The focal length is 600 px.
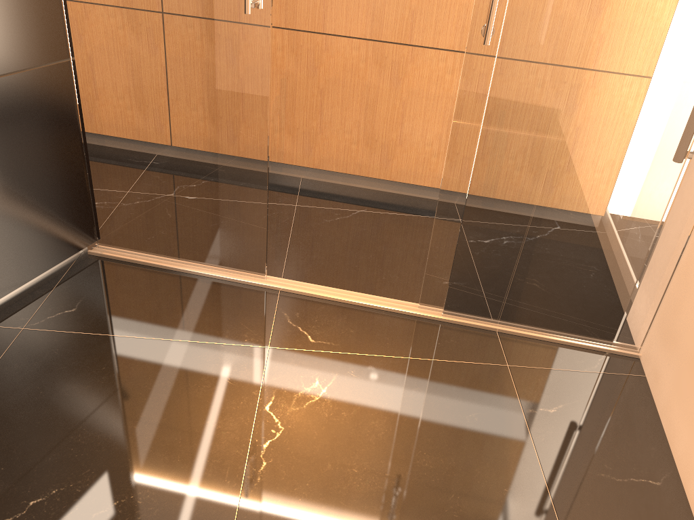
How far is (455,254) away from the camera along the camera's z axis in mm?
2573

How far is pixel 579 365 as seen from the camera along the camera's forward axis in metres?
2.55

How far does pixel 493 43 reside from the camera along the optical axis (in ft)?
7.08

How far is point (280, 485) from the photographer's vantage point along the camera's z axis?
6.27 feet

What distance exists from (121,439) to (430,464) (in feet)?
3.41

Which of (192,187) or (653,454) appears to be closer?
(653,454)

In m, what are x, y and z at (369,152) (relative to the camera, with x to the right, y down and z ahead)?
(0.14, -0.67, 3.74)

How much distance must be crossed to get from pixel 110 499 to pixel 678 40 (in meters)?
2.34

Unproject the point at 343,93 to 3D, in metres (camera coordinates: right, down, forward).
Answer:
(-0.02, -1.00, 3.59)

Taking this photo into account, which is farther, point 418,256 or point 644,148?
point 418,256

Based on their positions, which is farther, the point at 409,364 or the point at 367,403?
the point at 409,364

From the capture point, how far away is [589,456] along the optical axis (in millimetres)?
2130

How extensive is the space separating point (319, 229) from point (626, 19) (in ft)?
6.12

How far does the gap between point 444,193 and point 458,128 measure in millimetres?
282

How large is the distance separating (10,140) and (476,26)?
1.83 meters

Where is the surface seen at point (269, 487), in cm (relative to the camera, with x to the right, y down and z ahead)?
(-25, 72, 190)

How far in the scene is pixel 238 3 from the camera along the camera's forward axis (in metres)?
2.26

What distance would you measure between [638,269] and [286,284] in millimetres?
1532

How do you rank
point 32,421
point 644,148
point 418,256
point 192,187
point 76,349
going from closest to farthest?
point 32,421, point 644,148, point 76,349, point 192,187, point 418,256

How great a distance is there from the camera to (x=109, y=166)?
2.73 meters

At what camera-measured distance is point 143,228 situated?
2.87 metres

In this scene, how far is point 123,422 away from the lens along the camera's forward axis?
208 cm

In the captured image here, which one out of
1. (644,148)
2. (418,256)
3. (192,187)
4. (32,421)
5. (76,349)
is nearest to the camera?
(32,421)
